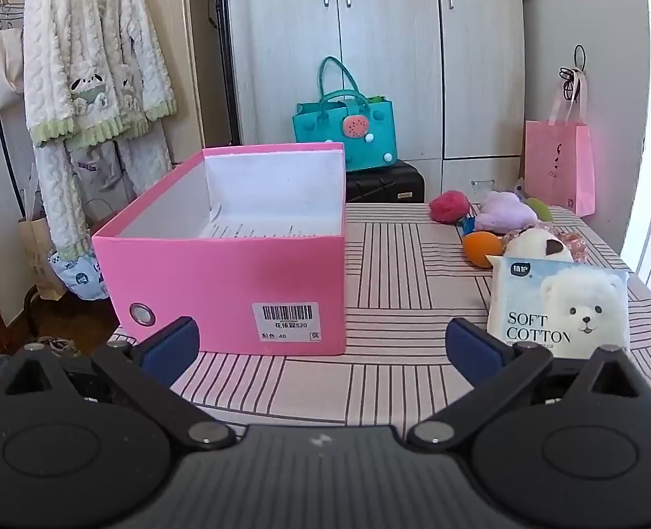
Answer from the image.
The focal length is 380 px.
<question>Estimate depth: the spot at pixel (511, 321). (Unit: inches) Digits only.</question>
<answer>10.9</answer>
<question>The spot at pixel (527, 296) from the spot at pixel (19, 75), distance? (Unit: inches) Digits only.</question>
<answer>57.4</answer>
<question>Report the depth value at the spot at pixel (329, 38). (Unit: inches) Digits only.</question>
<answer>42.4</answer>
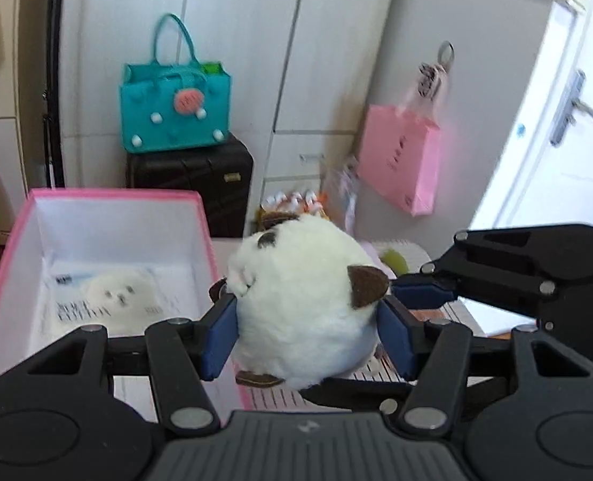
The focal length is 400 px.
<question>Estimate depth: the spot at pixel (377, 181). (Unit: inches) Digits only.</question>
<answer>49.0</answer>
<question>The spot at pixel (240, 65) from the spot at pixel (29, 106), distance? (Unit: inches) Digits only.</question>
<answer>28.9</answer>
<question>Report the depth value at the spot at pixel (29, 106). (Unit: inches) Digits only.</question>
<answer>41.5</answer>
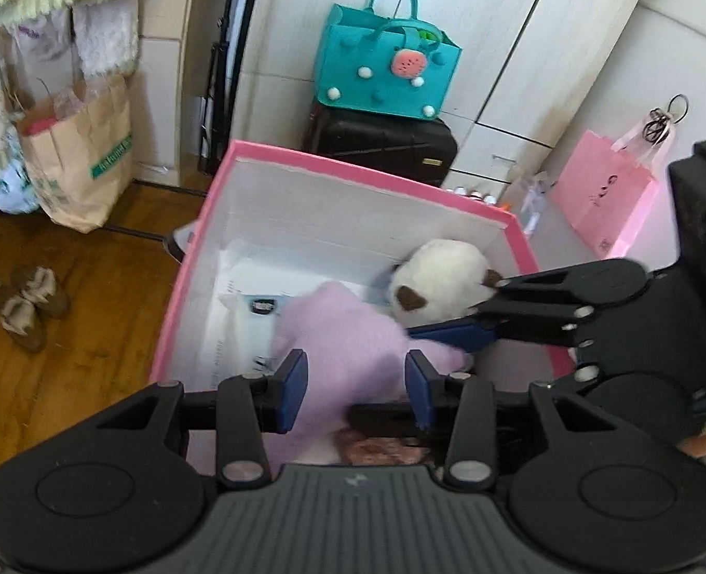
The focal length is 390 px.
<question>Estimate depth: the spot at pixel (515, 123). (Unit: inches) Digits only.</question>
<answer>41.8</answer>
<question>The spot at pixel (515, 123) from the spot at pixel (655, 290), distance? (Unit: inches) Digits only.</question>
<answer>44.2</answer>
<question>Report the depth value at the spot at pixel (80, 258). (Unit: inches) Digits only.</question>
<answer>36.7</answer>
